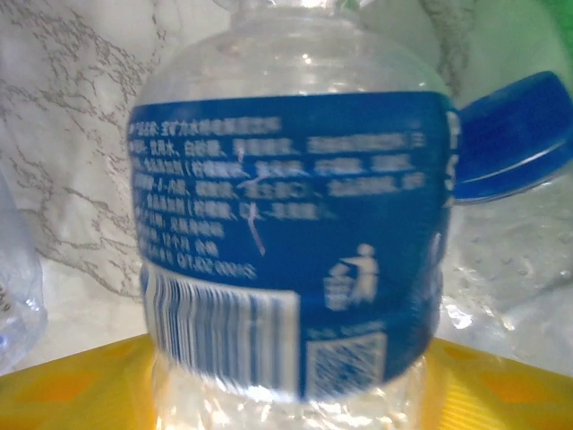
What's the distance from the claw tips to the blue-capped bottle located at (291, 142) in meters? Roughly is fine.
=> 0.06
